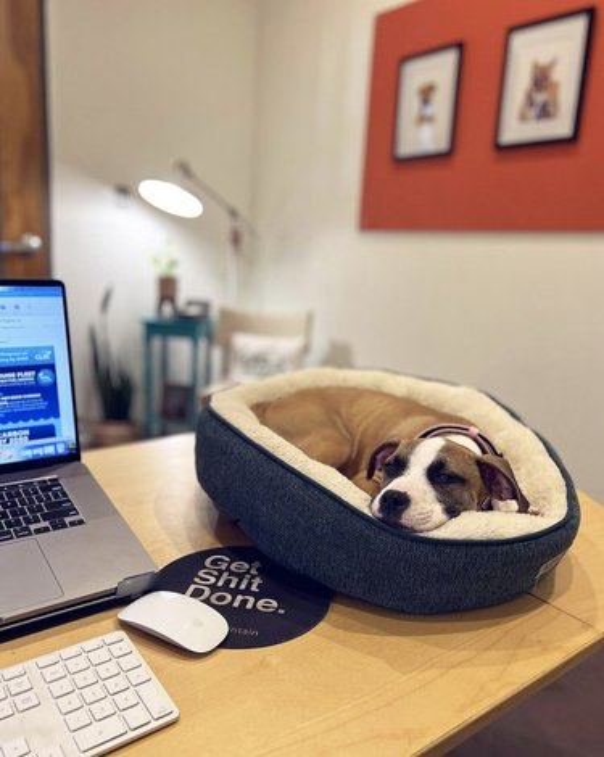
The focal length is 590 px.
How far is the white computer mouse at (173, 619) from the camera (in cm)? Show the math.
Endpoints: (129, 603), (221, 644)
Actual size ≈ 11.8 cm
Size in the image = sqrt((221 - 129)^2 + (644 - 603)^2) = 101 px
Depth = focal length * actual size / size in the image = 590 * 11.8 / 101 = 68.9 cm
